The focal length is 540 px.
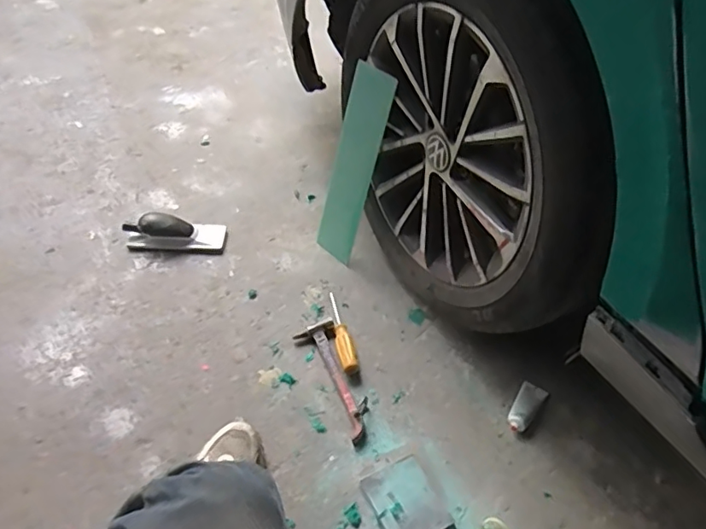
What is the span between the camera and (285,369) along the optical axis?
3.131ft

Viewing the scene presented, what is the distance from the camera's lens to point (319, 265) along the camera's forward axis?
113.4 centimetres

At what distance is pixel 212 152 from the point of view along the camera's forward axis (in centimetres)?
138.0

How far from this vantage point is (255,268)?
1.113 meters

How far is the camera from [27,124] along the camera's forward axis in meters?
1.399

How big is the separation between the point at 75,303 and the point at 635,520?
101.5cm

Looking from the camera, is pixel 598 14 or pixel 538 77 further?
pixel 538 77

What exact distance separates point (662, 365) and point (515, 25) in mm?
435

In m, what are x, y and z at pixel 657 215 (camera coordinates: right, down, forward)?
(0.309, -0.050, 0.538)

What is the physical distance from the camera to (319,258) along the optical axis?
1149 millimetres

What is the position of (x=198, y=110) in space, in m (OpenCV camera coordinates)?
(-0.421, -0.420, 1.495)

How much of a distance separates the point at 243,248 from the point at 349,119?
0.350 m

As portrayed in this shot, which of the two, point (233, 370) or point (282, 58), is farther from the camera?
point (282, 58)

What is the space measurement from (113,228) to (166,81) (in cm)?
59.4

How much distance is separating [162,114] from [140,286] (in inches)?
23.48

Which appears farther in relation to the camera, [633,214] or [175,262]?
[175,262]

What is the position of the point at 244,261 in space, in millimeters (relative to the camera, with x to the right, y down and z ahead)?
(-223, -6, 1126)

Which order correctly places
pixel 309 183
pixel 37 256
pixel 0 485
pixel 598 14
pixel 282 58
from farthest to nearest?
pixel 282 58, pixel 309 183, pixel 37 256, pixel 0 485, pixel 598 14

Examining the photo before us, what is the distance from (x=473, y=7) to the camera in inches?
27.70

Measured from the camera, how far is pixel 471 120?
0.780m

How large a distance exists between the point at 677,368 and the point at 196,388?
71.4 centimetres

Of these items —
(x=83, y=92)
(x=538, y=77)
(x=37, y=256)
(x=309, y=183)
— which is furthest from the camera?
(x=83, y=92)

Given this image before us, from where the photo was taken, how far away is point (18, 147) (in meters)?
1.322
